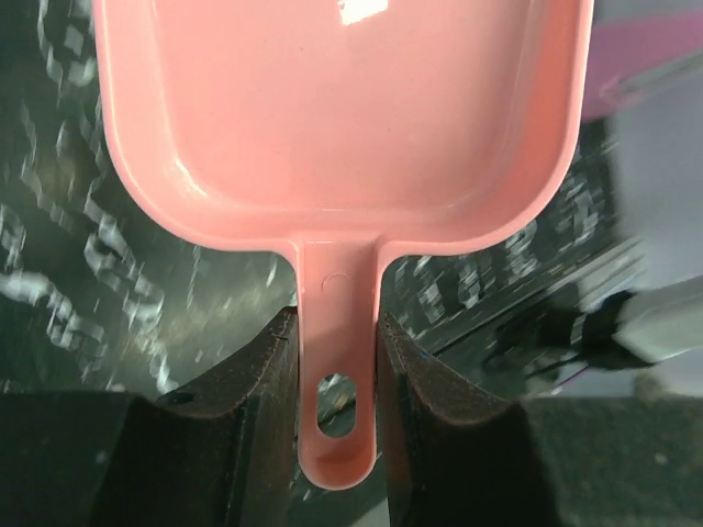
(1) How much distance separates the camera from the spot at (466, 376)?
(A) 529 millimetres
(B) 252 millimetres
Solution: A
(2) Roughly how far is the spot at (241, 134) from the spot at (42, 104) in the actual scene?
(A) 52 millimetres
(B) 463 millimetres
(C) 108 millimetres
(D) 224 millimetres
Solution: D
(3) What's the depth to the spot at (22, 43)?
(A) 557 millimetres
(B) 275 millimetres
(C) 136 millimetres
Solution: B
